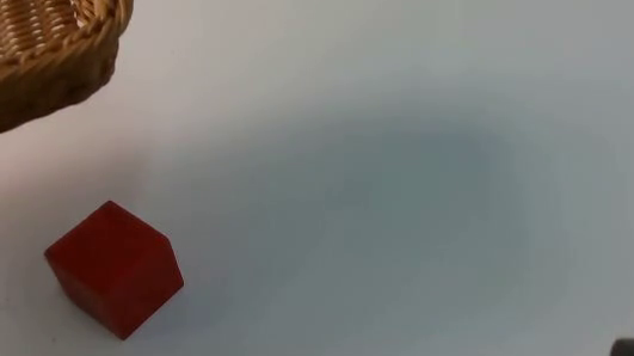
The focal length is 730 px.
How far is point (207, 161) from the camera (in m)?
0.53
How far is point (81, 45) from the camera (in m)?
0.34
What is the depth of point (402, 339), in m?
0.43
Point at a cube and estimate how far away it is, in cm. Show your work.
Position in the image: (115, 268)
Edge pixels: (78, 225), (157, 310)
Apparent size = sqrt((157 - 78)^2 + (310 - 225)^2) = 116 px
True size: about 6.7 cm
Depth = focal length * true size / apparent size = 730 * 6.7 / 116 = 42.2 cm
